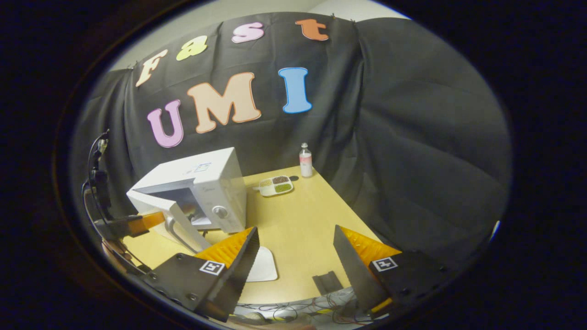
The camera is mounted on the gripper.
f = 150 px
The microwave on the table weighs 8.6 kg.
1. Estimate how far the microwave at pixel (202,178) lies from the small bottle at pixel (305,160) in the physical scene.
The distance is about 18.9 in.
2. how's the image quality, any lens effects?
Strong fisheye distortion, dark vignette around the edges
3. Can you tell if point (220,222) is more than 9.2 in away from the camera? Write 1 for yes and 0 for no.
1
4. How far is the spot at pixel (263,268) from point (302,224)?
Looks like 8.1 in.
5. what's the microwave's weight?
8.6 kg
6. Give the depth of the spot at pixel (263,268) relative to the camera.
Its depth is about 11.5 in.
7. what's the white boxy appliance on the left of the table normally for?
It's a microwave, normally used for heating food.
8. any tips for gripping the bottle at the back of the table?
Grip it gently around the body, keep upright
